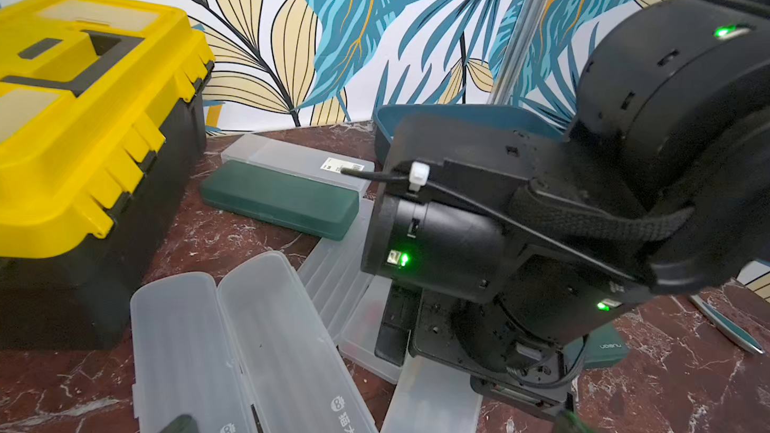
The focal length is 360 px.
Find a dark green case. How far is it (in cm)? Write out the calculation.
Position in the image: (312, 206)
Edges: (205, 179), (354, 217)
Span in pixels = √((354 - 205)² + (217 - 179)²) = 154 px
True span ≈ 19.8 cm
Depth = focal length · true span / span in pixels = 360 · 19.8 / 154 = 46.3 cm
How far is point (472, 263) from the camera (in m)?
0.147
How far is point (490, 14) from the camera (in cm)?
77.4
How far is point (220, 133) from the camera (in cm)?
62.1
